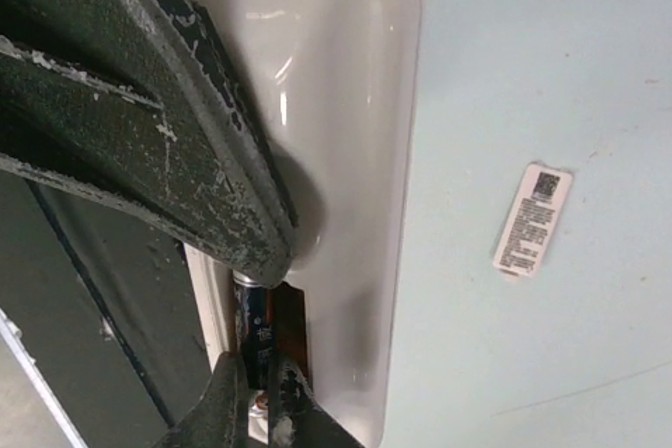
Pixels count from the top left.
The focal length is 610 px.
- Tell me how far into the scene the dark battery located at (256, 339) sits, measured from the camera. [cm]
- 13.2 centimeters.
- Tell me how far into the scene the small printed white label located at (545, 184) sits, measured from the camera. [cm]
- 30.7 centimeters.
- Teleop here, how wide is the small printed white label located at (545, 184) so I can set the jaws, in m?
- 0.023 meters.
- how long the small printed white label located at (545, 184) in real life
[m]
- 0.057 meters.
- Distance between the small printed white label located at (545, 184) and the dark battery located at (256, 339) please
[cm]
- 23.7 centimeters.
